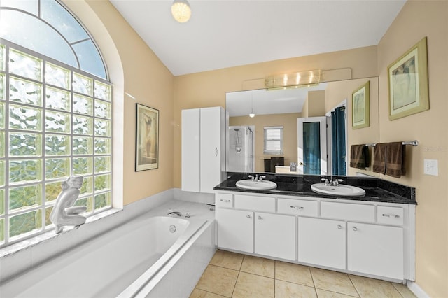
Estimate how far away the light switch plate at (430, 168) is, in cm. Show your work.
Edges: (431, 159), (431, 175)
Actual size ≈ 12.4 cm
Size in pixels = 175 − 159 = 16 px
Focal length ≈ 180 px
Distance from the camera = focal length × actual size / size in pixels = 180 × 12.4 / 16 = 139.5 cm
